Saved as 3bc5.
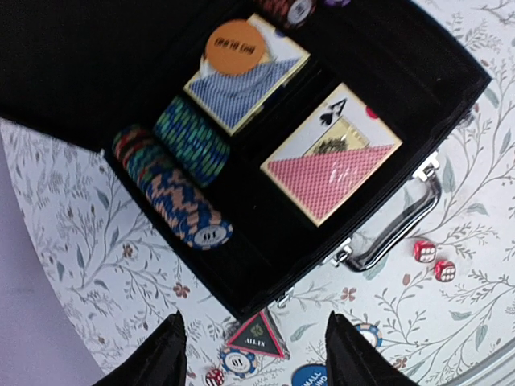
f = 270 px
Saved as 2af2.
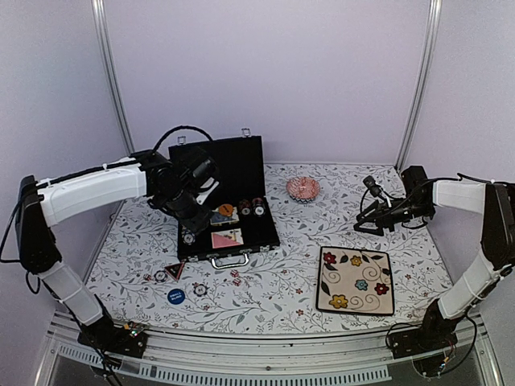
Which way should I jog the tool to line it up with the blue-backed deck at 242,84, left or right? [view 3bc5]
left

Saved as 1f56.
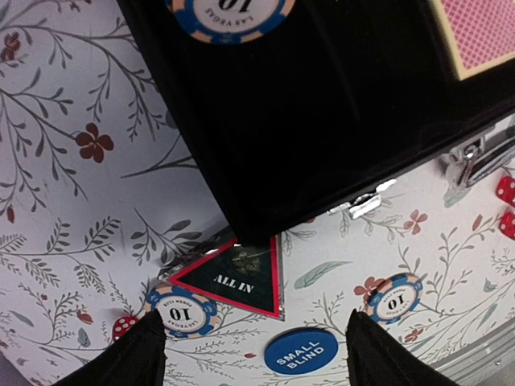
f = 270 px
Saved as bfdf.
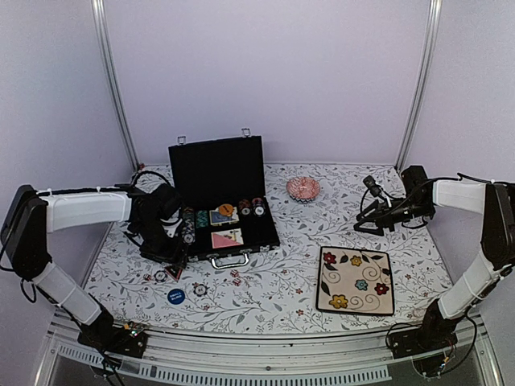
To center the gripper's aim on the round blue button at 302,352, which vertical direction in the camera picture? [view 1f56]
down

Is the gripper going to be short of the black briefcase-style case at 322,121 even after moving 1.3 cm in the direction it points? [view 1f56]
Yep.

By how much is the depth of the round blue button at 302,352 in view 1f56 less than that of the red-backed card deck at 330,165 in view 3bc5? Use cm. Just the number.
4.3

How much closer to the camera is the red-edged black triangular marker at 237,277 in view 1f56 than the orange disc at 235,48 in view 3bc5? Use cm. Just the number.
7.4

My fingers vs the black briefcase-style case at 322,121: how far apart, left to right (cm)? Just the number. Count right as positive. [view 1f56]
2.3

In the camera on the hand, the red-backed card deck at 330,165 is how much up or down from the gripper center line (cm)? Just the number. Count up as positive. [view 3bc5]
1.9

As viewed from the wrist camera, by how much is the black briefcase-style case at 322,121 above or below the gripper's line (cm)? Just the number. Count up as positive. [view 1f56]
6.9

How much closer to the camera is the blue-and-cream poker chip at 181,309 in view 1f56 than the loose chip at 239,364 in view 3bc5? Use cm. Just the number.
11.5

